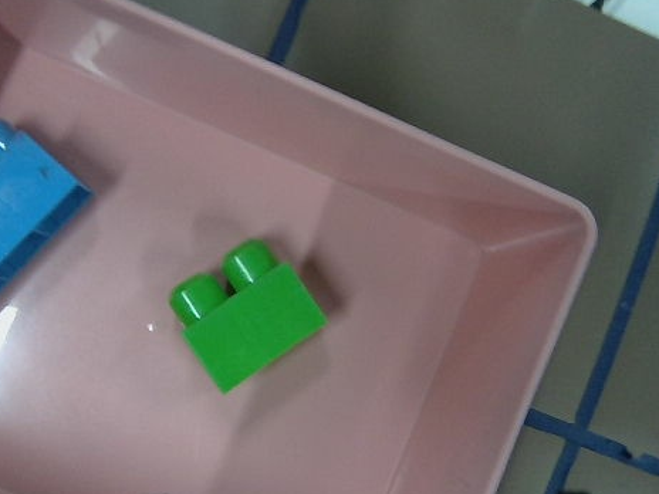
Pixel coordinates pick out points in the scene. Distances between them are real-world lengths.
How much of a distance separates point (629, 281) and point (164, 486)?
0.287 metres

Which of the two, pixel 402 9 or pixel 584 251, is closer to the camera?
pixel 584 251

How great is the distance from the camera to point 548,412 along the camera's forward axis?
14.85 inches

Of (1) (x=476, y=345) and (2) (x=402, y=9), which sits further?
(2) (x=402, y=9)

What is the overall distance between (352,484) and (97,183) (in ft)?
0.700

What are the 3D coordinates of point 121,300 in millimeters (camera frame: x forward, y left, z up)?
(348, 111, -28)

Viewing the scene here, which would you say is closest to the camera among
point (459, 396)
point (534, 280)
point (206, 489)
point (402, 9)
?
point (534, 280)

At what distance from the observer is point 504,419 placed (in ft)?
0.902

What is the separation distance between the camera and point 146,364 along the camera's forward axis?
34.7 cm

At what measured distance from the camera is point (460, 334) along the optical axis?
0.357 m

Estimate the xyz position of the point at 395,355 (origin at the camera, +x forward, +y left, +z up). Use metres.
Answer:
(0.365, -0.037, -0.060)

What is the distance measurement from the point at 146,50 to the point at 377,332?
0.186 m

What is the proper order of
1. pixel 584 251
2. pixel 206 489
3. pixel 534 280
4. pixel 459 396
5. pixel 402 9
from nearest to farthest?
pixel 584 251 → pixel 534 280 → pixel 459 396 → pixel 206 489 → pixel 402 9

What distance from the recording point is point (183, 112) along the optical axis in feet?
1.166

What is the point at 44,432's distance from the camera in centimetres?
33.8

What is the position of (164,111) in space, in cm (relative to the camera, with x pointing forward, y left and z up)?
(35.8, 8.9, 7.3)

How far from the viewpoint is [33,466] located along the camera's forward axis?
33.6 centimetres

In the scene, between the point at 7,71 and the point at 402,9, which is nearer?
the point at 7,71

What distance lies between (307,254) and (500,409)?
0.134m

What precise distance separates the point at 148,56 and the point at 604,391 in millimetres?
305

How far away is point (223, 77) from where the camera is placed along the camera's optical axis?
0.944 feet

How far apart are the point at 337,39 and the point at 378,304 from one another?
0.150 meters

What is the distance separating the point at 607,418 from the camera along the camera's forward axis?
1.251 feet
